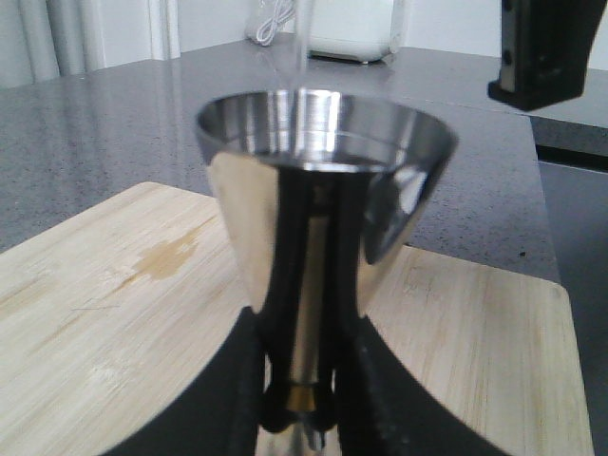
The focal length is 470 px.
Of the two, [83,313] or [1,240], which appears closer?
[83,313]

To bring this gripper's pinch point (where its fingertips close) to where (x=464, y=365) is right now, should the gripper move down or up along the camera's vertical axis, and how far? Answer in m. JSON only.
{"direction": "down", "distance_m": 0.032}

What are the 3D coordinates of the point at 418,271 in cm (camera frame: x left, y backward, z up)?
(-6.2, -25.6, -3.4)

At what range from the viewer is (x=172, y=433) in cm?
6.2

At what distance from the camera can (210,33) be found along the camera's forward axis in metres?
0.968

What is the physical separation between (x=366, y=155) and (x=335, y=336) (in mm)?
47

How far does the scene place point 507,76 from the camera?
0.453ft

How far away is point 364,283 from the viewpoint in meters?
0.081

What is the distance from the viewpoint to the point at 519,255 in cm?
31.5

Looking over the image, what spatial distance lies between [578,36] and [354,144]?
7.0cm

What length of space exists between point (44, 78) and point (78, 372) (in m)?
0.589

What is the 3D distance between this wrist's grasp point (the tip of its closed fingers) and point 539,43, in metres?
0.101

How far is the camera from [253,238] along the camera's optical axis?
0.076 meters

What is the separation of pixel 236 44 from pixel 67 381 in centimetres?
97.7

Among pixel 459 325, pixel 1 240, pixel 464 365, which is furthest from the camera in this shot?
pixel 1 240

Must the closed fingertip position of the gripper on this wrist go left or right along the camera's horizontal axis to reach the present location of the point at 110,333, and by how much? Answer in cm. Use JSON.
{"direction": "left", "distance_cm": 8.1}

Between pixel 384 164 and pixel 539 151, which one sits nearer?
pixel 384 164

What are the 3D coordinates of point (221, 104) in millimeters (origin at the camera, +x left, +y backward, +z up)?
(17, -99, 22)

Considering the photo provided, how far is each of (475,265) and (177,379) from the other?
0.567ft

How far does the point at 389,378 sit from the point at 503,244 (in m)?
0.276

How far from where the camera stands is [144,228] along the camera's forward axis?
0.277 meters

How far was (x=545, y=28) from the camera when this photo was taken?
4.96 inches

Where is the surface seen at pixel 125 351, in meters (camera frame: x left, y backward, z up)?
(0.072, -0.191, -0.058)

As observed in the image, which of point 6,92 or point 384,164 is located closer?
point 384,164

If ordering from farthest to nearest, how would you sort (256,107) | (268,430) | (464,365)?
(464,365)
(256,107)
(268,430)

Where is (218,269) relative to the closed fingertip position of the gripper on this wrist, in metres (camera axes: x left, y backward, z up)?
(0.044, -0.128, 0.001)

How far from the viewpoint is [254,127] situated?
0.333 feet
